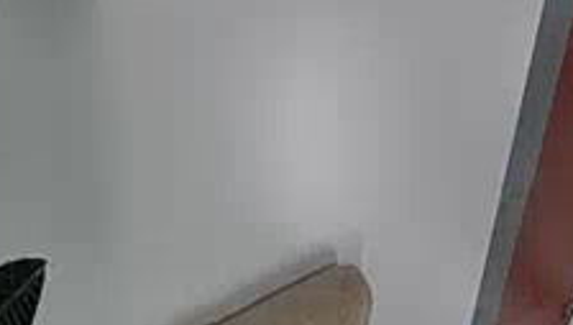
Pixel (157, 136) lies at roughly 287mm from the camera.
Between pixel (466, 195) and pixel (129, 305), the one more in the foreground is pixel (129, 305).
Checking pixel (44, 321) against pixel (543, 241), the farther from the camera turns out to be pixel (543, 241).
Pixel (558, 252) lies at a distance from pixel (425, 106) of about 2754mm.
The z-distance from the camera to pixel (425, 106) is 402mm.
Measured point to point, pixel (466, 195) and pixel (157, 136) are 306mm apart.
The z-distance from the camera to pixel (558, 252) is 2814mm.
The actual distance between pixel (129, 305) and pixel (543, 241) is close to 2656mm.
